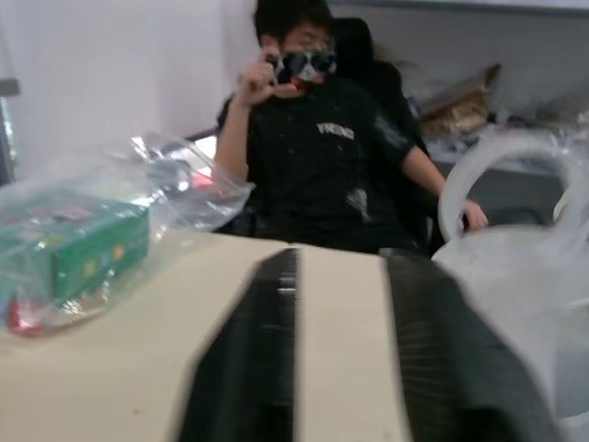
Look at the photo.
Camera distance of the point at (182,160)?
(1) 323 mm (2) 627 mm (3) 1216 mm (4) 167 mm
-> (2) 627 mm
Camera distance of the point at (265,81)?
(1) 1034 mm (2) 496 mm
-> (1) 1034 mm
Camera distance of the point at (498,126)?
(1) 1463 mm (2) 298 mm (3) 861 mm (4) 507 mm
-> (1) 1463 mm
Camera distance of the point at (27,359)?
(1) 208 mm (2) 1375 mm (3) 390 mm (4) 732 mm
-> (3) 390 mm
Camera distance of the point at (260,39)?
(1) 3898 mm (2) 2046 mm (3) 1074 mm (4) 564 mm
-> (3) 1074 mm
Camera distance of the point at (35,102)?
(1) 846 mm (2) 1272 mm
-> (1) 846 mm
